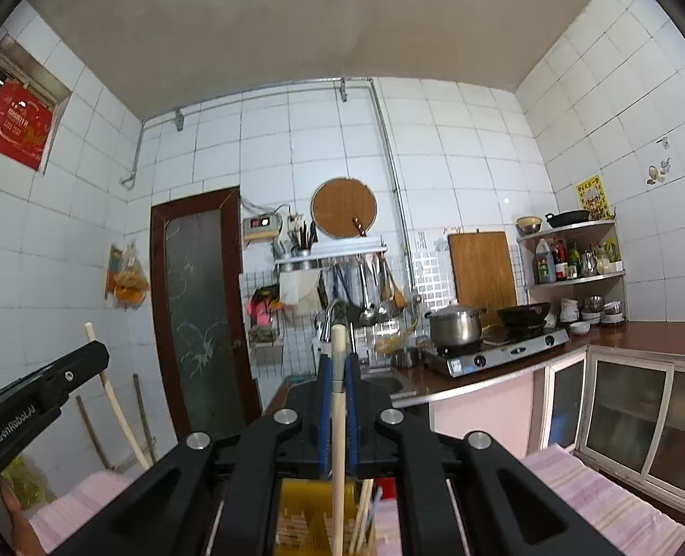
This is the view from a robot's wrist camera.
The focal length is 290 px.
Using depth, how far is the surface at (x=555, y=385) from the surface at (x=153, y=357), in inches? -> 89in or so.
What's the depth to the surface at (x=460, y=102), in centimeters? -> Roughly 175cm.
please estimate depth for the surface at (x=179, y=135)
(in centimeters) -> Looks like 162cm.
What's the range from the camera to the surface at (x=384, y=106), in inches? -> 67in, roughly.
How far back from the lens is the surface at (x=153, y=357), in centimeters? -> 148cm, roughly.
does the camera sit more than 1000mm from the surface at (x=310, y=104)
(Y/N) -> Y
